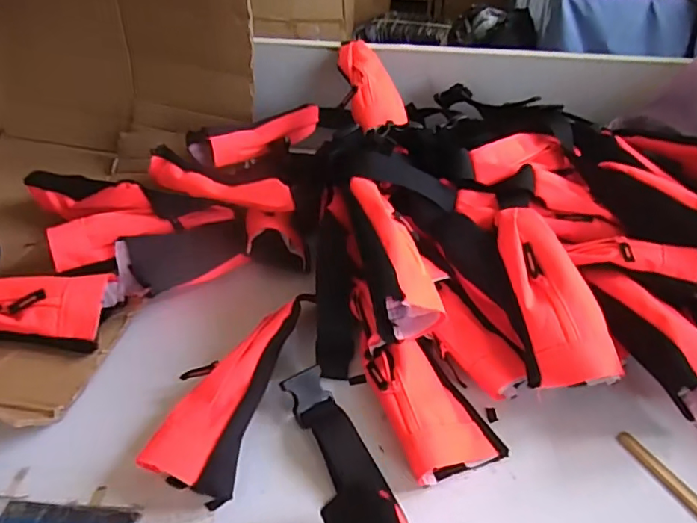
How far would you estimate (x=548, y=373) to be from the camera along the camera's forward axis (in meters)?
0.53

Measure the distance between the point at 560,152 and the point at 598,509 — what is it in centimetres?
44.1

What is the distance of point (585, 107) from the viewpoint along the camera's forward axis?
0.90 m

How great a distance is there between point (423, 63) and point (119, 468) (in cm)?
73.4

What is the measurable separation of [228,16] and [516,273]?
578 mm

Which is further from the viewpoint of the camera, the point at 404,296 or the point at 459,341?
the point at 459,341

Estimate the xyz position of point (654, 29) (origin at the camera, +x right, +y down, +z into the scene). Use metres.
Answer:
(1.078, -0.819, 1.796)

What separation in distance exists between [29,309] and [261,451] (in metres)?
0.31

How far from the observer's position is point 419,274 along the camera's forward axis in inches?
21.67

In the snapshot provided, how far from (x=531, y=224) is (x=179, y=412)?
0.43 meters

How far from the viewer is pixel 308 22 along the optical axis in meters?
2.40

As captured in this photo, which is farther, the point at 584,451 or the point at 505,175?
the point at 505,175

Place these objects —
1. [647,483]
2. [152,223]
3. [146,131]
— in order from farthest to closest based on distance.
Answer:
[146,131]
[152,223]
[647,483]

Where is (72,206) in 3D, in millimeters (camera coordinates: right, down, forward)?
(-390, -78, 791)

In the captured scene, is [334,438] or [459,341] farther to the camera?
[459,341]

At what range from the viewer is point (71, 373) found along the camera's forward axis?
2.021 feet

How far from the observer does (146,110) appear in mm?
950

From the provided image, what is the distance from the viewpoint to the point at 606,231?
0.65m

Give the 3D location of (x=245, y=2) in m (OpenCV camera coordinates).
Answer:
(-0.150, -0.381, 0.797)

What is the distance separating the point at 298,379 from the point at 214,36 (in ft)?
1.86

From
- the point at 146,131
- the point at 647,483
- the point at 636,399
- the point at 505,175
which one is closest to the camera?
the point at 647,483

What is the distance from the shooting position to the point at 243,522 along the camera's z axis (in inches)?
19.49

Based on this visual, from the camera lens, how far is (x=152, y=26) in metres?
0.86
